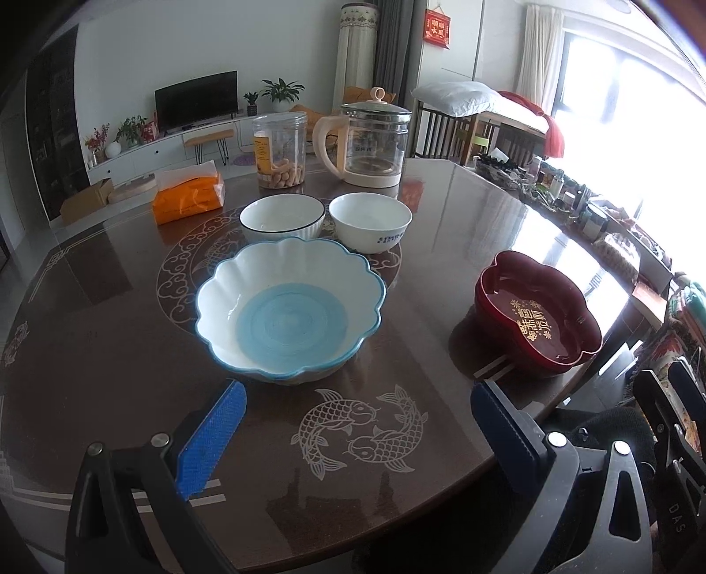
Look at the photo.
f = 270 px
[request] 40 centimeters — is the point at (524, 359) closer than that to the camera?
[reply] yes
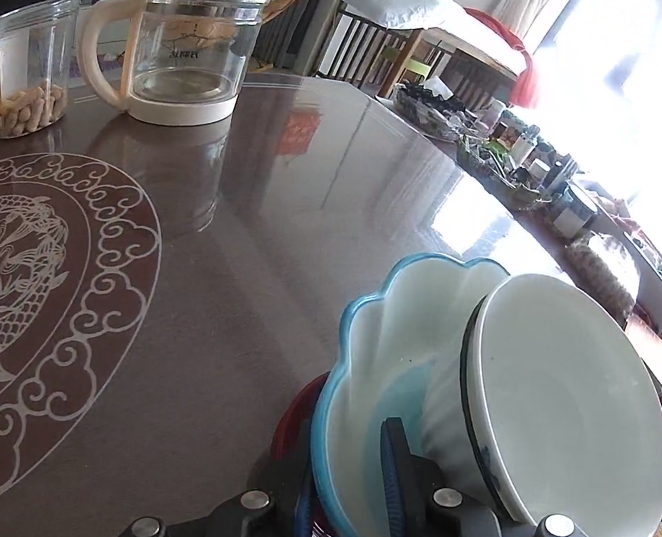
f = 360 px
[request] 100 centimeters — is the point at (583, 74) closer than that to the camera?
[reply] no
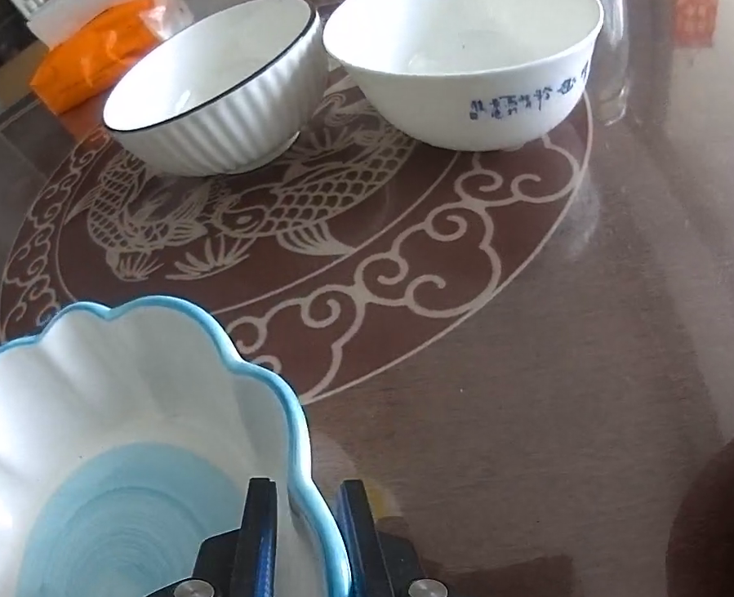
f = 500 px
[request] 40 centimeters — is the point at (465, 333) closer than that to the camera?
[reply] yes
